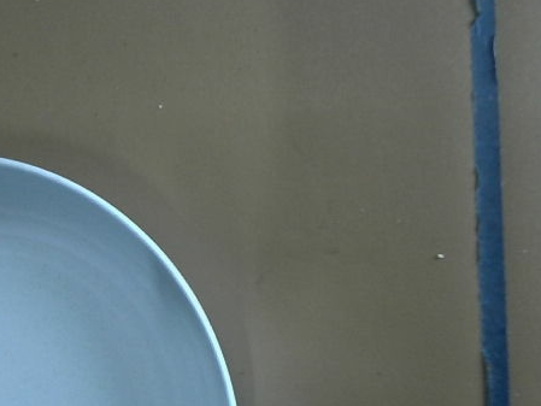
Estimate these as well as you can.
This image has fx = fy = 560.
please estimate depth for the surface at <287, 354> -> 22.3 cm
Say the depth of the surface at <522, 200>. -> 21.1 cm
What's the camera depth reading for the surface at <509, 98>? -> 21.3 cm
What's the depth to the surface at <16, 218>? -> 22.8 cm
